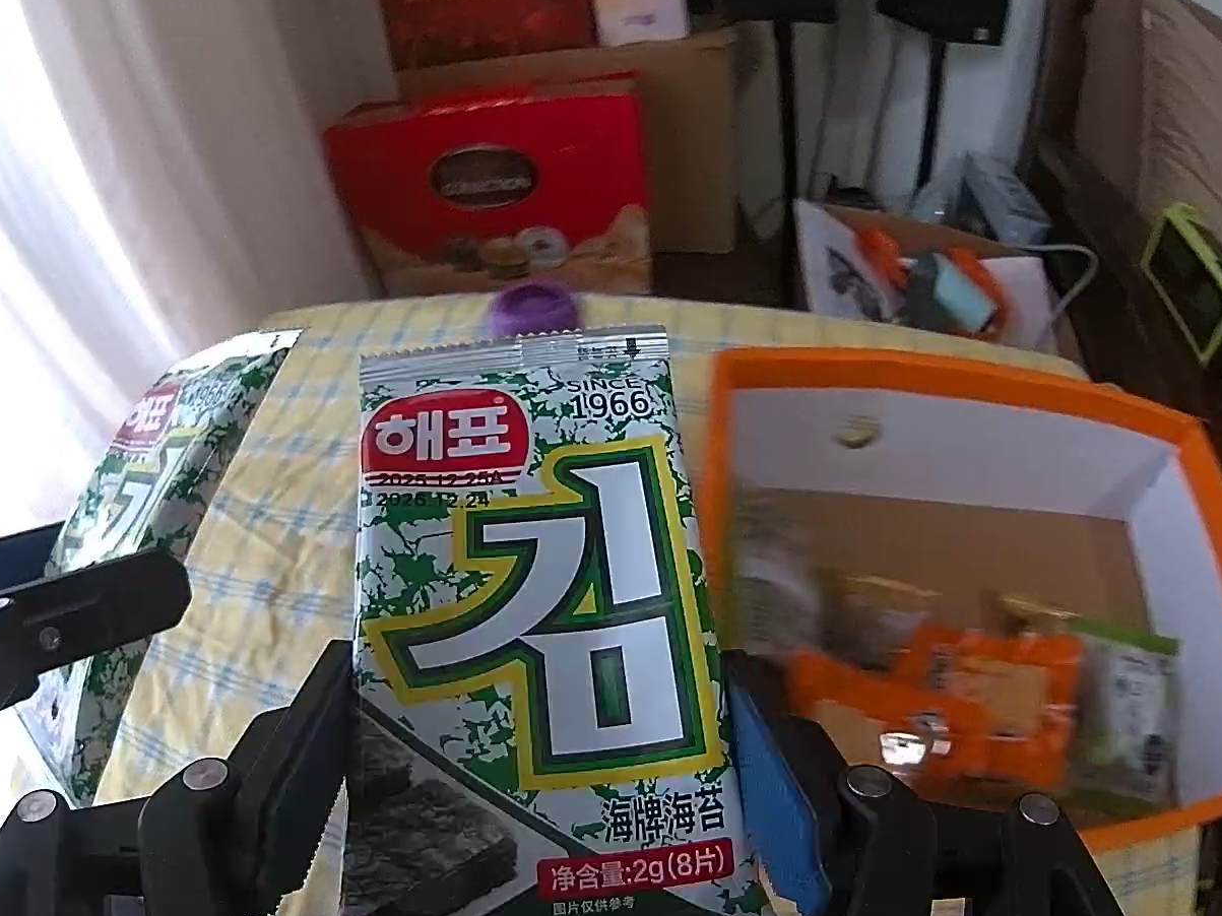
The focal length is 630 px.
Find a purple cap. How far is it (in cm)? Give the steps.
Location: (535, 308)
Endpoints: (489, 311), (577, 304)
Size in the image = √((577 - 489)² + (311 - 304)²) = 88 px
True size ≈ 2.7 cm
Distance from the camera = focal length × true size / size in the image = 630 × 2.7 / 88 = 19.3 cm
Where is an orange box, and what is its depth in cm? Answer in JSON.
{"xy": [1000, 385], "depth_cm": 20.4}
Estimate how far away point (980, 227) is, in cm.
70.5
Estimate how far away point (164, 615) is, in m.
0.117
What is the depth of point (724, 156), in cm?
58.9
